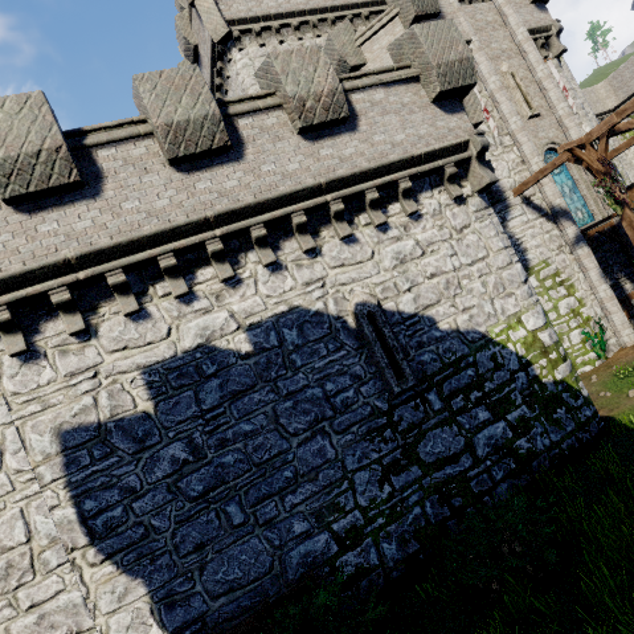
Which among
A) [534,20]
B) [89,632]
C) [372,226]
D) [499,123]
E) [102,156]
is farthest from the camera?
[534,20]

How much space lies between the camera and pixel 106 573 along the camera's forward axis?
24.4ft

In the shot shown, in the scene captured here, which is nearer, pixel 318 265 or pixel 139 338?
pixel 139 338

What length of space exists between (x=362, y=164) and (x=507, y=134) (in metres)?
11.3

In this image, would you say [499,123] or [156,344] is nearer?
[156,344]

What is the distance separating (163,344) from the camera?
861cm

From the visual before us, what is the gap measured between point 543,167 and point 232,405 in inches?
574

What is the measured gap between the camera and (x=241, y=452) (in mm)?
8482

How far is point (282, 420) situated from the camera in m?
8.83

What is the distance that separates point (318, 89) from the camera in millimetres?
9820

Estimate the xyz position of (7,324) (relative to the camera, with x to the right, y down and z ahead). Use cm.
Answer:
(-555, 16, 780)

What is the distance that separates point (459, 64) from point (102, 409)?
11.8 meters

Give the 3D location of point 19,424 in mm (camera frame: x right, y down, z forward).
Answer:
(-5290, 1927, 7677)

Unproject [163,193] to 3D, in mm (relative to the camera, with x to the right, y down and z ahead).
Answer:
(-3124, -2497, 8852)

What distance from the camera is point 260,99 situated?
10074 mm

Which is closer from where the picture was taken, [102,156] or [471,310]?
[102,156]

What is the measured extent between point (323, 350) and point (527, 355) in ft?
18.0

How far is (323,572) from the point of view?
8.31m

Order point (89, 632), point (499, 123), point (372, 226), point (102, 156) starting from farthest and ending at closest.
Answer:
point (499, 123) > point (372, 226) > point (102, 156) > point (89, 632)

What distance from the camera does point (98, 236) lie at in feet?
27.3

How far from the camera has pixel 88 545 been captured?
7479 mm

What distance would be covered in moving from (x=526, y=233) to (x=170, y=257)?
47.2ft

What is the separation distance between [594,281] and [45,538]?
63.2ft
